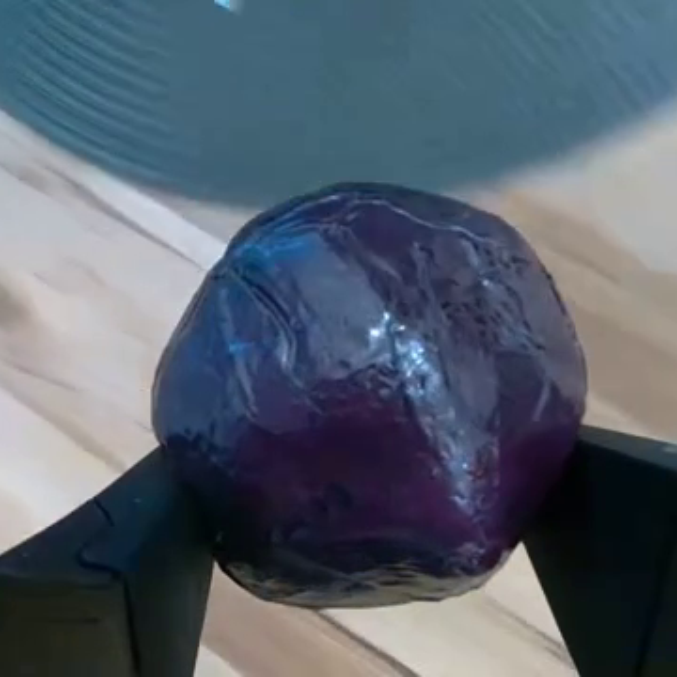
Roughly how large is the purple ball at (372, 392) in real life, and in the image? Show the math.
Physical size: about 6.2 cm
Opposite edges: (253, 590), (481, 211)
Size in pixels = sqrt((481 - 253)^2 + (590 - 211)^2) = 442 px
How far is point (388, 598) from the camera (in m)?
0.09
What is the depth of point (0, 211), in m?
0.22
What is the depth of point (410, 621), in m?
0.19
